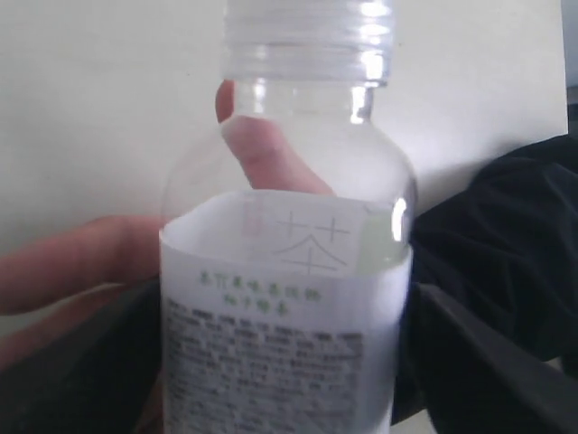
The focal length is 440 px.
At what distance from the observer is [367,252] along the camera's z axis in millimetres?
95

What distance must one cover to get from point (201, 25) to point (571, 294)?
0.27 meters

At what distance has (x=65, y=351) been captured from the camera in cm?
8.1

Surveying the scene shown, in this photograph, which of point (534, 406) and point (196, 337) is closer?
point (534, 406)

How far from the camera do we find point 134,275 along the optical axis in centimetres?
13.3

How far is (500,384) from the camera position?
7.5 centimetres

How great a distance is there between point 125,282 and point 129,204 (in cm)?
7.0

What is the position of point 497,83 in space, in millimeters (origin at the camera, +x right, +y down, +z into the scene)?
(220, -118, 469)

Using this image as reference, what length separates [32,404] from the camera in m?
0.06

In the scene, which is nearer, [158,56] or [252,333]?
[252,333]

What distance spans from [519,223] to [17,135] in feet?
0.94

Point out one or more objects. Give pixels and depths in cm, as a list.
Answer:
- bottle (289, 298): 9.0 cm

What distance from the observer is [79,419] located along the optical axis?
74 mm

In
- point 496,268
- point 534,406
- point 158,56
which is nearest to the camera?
point 534,406

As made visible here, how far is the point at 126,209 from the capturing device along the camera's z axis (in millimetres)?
196

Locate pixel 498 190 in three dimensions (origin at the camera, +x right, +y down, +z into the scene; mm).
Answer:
(157, -5, 333)

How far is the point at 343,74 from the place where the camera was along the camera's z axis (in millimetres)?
103

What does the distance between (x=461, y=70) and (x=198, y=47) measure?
287 millimetres
